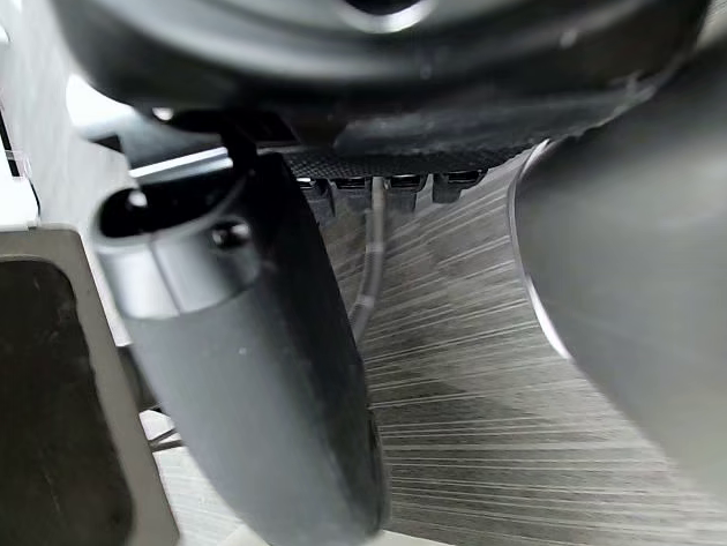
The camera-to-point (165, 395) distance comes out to 2.5 inches.
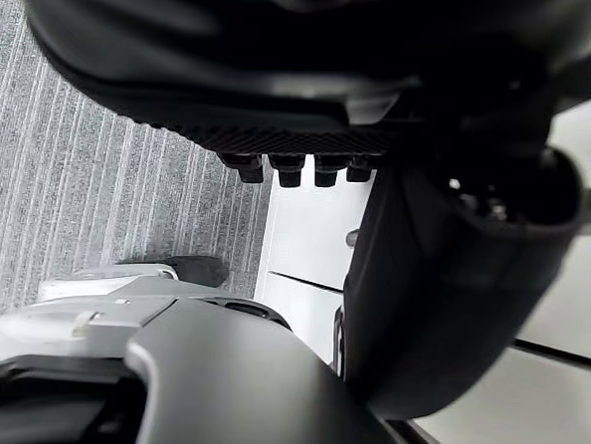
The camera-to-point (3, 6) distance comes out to 19.9 inches.
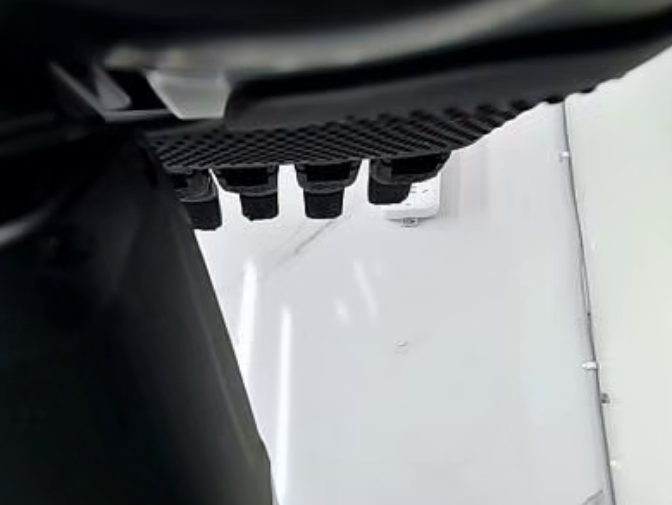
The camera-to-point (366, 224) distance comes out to 27.8 inches.
